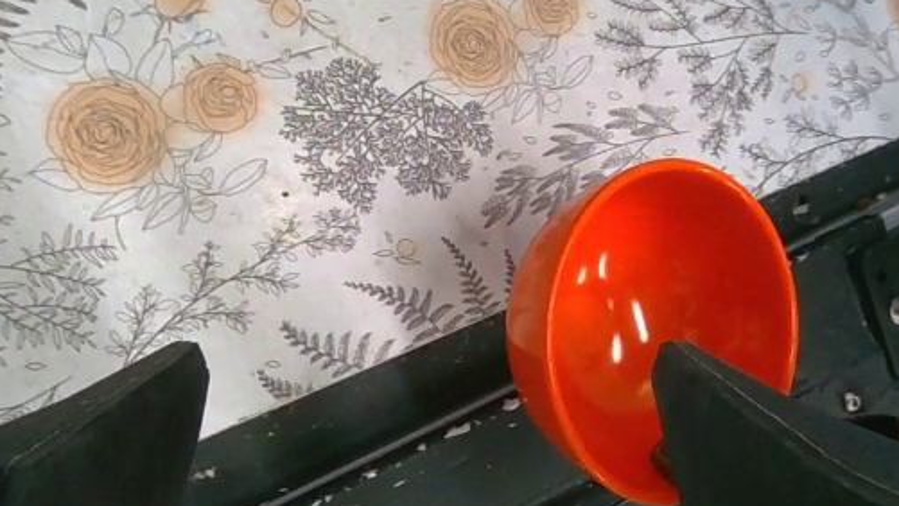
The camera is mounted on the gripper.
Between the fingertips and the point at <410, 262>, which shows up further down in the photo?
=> the fingertips
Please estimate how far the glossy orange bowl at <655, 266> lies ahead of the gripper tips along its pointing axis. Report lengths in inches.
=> 3.8 inches
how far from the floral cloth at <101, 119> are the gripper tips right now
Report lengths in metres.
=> 0.182 metres
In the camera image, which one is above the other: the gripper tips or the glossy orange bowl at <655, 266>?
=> the glossy orange bowl at <655, 266>
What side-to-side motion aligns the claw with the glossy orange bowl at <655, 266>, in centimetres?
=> right: 7.9 centimetres
